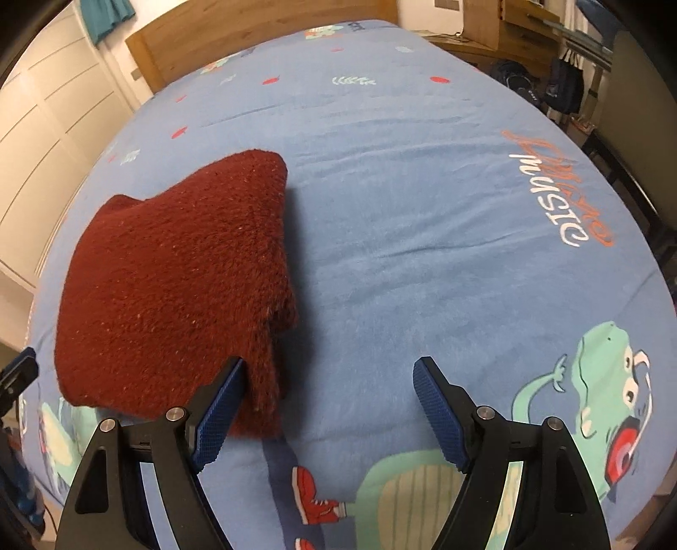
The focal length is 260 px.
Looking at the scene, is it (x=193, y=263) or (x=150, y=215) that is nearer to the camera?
(x=193, y=263)

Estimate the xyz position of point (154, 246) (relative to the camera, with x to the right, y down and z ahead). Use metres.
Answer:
(-0.132, -0.032, 0.158)

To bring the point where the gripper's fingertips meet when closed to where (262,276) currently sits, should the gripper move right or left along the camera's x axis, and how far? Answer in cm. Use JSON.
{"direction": "left", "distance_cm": 4.1}

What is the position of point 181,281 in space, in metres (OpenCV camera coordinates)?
(-0.095, -0.005, 0.144)

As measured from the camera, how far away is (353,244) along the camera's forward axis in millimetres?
210

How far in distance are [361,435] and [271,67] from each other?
859 mm

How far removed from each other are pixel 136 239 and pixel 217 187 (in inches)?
3.17

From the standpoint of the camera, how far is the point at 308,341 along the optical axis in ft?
0.59

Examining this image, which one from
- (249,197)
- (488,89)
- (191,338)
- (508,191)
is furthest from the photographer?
(488,89)

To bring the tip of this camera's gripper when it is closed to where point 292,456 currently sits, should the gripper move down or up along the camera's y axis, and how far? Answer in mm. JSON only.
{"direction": "down", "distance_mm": 73}

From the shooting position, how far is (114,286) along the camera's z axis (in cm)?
14.8

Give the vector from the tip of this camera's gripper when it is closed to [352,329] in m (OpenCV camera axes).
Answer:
(0.012, -0.008, 0.050)

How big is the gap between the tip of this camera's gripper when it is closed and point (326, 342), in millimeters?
49

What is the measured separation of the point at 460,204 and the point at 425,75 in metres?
0.41

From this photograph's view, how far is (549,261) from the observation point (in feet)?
0.55

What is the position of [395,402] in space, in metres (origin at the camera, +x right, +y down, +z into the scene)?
(0.039, 0.072, 0.152)

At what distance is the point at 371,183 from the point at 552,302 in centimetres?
19.7

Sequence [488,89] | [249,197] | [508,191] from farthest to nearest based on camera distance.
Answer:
[488,89], [508,191], [249,197]

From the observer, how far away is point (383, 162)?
25.2 cm

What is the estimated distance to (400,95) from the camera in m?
0.33

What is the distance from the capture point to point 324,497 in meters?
0.13

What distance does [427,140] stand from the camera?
26.2cm

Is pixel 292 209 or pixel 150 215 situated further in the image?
pixel 292 209

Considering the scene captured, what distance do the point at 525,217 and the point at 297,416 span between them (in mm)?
259

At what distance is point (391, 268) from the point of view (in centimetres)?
19.5

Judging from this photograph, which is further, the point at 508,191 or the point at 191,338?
the point at 508,191

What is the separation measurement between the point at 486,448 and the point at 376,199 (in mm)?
216
